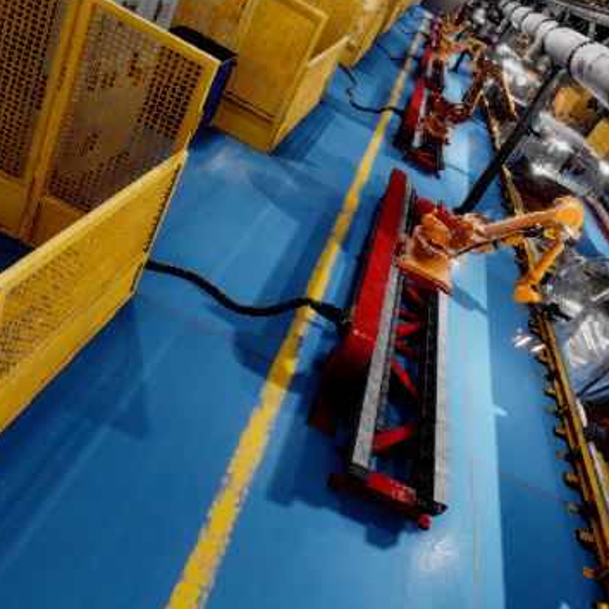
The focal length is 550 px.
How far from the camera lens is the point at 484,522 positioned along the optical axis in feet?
16.0

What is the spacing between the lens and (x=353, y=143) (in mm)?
10393

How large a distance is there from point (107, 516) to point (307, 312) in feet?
9.13

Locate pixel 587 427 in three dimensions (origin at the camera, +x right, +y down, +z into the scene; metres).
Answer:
(3.16, 1.36, 5.95)

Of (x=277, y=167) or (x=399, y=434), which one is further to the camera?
(x=277, y=167)

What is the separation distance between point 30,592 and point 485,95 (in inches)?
777

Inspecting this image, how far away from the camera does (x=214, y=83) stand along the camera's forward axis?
7130mm

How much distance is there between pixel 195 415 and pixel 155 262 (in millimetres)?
1657

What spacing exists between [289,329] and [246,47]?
437 centimetres

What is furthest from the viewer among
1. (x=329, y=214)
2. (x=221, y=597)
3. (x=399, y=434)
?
(x=329, y=214)

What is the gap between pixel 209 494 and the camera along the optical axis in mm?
4113

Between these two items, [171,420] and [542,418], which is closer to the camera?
[171,420]

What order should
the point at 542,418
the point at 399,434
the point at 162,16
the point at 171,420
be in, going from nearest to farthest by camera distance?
the point at 171,420 < the point at 399,434 < the point at 162,16 < the point at 542,418

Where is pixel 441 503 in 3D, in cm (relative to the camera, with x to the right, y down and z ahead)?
(107, 148, 431)

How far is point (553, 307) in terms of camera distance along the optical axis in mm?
6801

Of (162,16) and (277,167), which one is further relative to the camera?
(277,167)

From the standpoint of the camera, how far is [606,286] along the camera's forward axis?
756 cm

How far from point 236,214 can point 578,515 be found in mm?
4936

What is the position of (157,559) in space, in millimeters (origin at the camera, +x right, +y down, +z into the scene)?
(-820, 1471, 3699)

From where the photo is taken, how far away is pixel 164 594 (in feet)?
11.8

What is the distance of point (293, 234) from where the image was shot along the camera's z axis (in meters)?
7.00

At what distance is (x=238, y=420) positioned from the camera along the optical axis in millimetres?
4641

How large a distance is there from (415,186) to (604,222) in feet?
22.5
